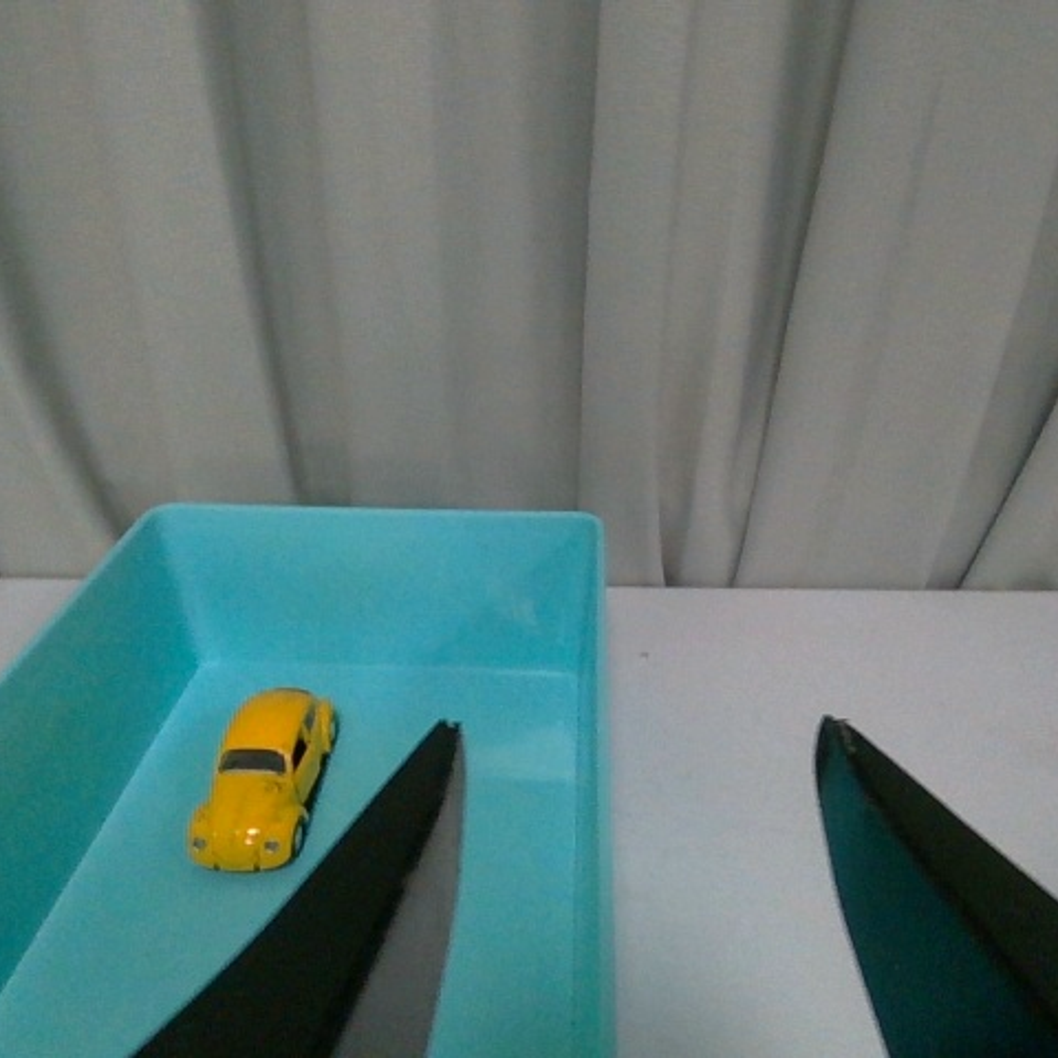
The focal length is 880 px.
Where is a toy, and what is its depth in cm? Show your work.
Pixel: (263, 776)
Endpoints: (233, 871), (290, 688)
Span in the image = sqrt((290 - 233)^2 + (871 - 688)^2) = 192 px
Physical span ≈ 8.9 cm
Distance = focal length * physical span / span in the image = 880 * 8.9 / 192 = 40.8 cm
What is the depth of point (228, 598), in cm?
49.0
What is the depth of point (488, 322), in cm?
47.9
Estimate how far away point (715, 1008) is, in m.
0.34
